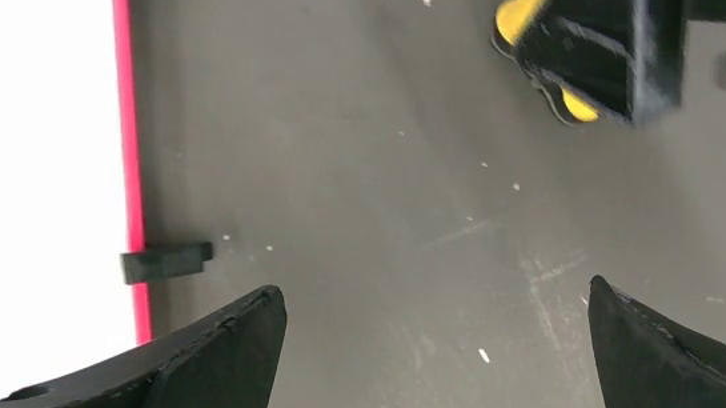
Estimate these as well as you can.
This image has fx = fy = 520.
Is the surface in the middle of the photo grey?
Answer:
Yes, it's grey.
Robot, how far forward along the gripper's axis is the point located at (165, 259) from your fingertips?
Answer:
1.9 inches
Find the left/right offset of the point located at (165, 259) relative to the tips of the gripper.
Answer:
left 4.4 inches
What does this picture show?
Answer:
Two dark gripper fingers reach over a scuffed grey surface with small pale specks, with a bright white area edged in pinkish red on the left and a black and yellow object at the top right.
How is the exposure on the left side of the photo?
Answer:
The white area on the left is overexposed and shows almost no detail.
